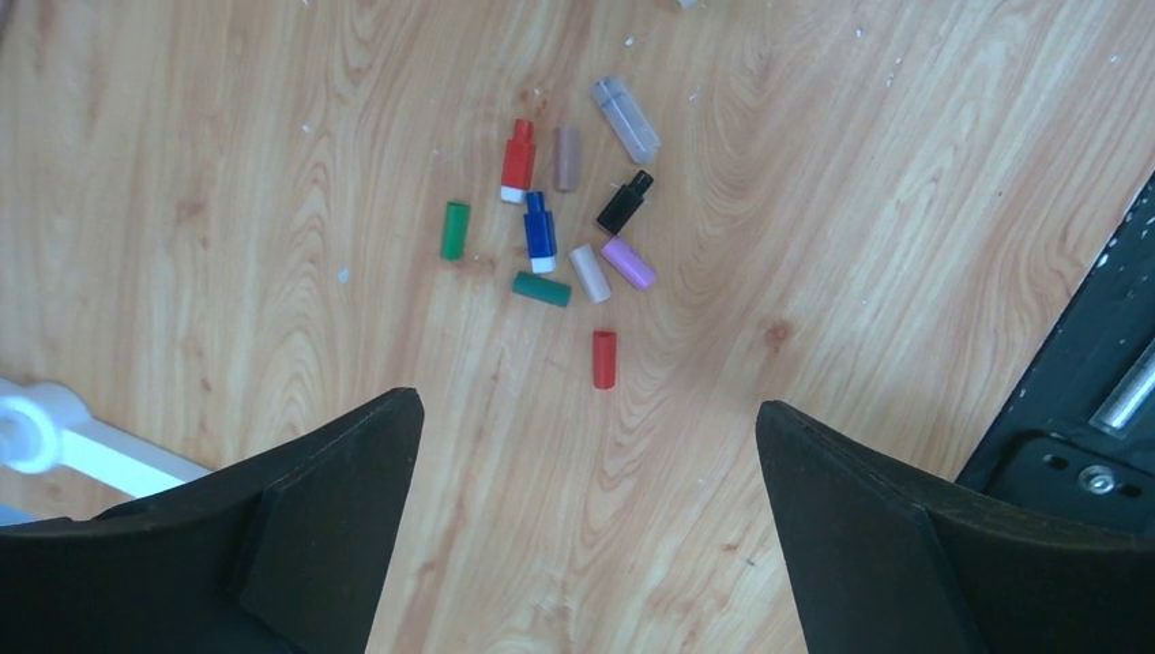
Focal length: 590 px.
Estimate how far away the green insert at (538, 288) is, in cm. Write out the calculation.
True size ≈ 3.1 cm
Endpoints: (513, 281), (569, 298)
Apparent size = √((569 - 513)² + (298 - 281)²) = 59 px
Depth = focal length · true size / apparent size = 590 · 3.1 / 59 = 31.0 cm
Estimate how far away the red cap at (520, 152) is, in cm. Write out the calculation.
True size ≈ 3.3 cm
Endpoints: (515, 187), (525, 120)
Apparent size = √((525 - 515)² + (187 - 120)²) = 68 px
Depth = focal length · true size / apparent size = 590 · 3.3 / 68 = 28.6 cm
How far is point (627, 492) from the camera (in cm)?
34.6
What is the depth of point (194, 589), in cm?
6.6
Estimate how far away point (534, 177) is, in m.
0.307
